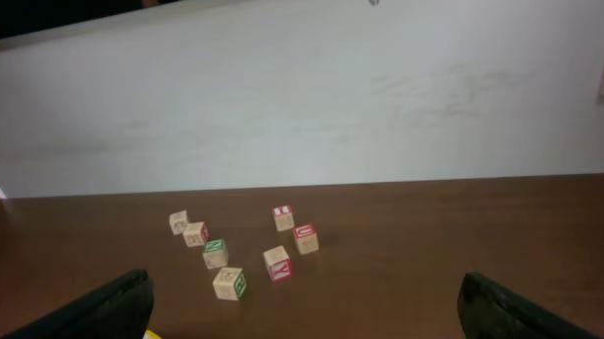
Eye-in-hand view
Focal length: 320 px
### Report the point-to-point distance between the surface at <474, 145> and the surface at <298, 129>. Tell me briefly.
Roughly 33.0 centimeters in a straight line.

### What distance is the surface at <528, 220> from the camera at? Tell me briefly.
Somewhere near 47.3 centimeters.

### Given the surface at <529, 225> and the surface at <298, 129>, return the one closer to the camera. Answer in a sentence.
The closer one is the surface at <529, 225>.

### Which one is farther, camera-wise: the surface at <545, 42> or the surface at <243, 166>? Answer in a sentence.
The farther one is the surface at <243, 166>.

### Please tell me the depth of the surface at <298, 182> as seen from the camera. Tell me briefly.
69.2 centimeters.

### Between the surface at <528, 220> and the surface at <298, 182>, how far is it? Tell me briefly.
Around 41.1 centimeters.

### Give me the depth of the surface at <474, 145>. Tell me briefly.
Roughly 58.3 centimeters from the viewpoint.

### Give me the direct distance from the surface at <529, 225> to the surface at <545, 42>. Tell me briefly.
Approximately 28.7 centimeters.

